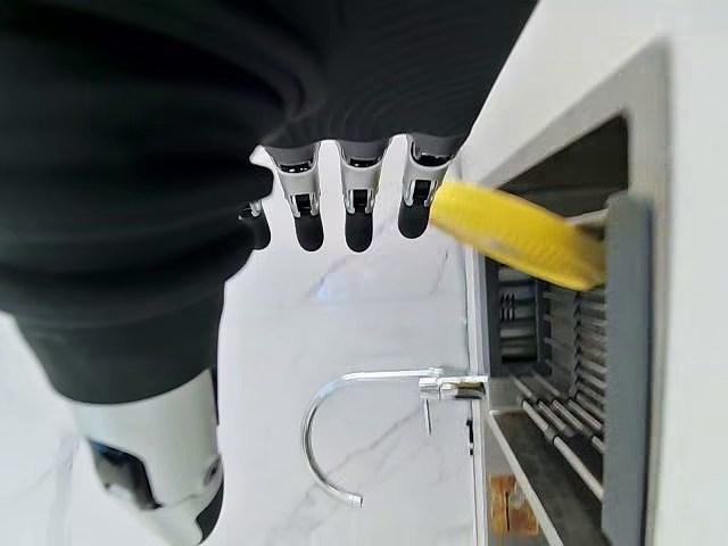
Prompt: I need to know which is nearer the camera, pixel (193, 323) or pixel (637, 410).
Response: pixel (193, 323)

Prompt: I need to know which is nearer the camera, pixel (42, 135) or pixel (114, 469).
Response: pixel (42, 135)

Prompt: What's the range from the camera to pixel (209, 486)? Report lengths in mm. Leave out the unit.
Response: 81

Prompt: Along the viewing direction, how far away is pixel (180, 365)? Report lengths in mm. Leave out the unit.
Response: 66

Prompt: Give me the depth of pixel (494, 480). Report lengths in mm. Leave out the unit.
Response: 616

